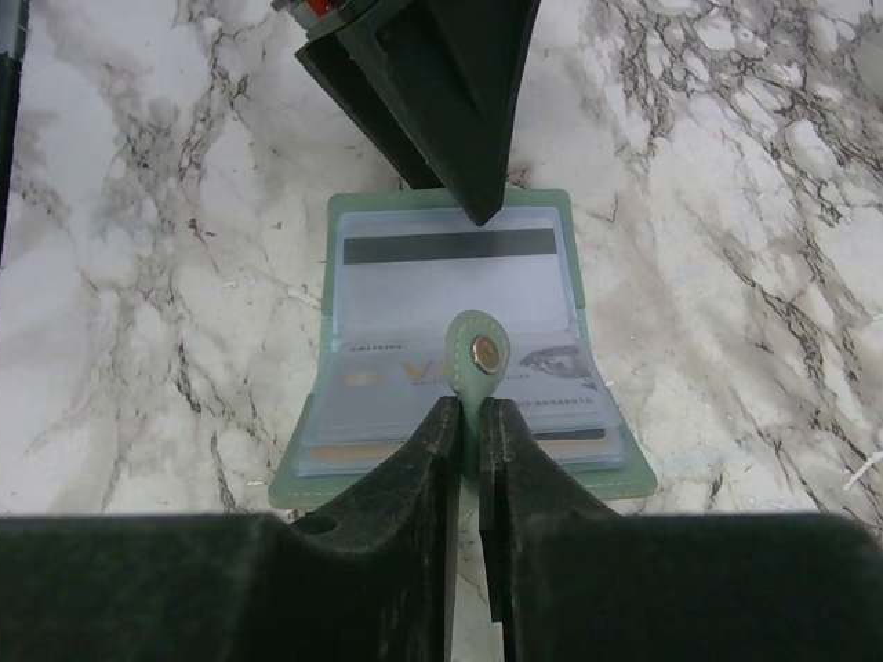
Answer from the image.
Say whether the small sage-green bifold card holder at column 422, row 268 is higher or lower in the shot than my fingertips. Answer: Higher.
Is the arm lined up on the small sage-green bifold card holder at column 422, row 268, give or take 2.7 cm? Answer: No.
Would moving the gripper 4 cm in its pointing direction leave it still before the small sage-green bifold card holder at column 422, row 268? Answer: Yes.
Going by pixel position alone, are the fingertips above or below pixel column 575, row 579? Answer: Above.
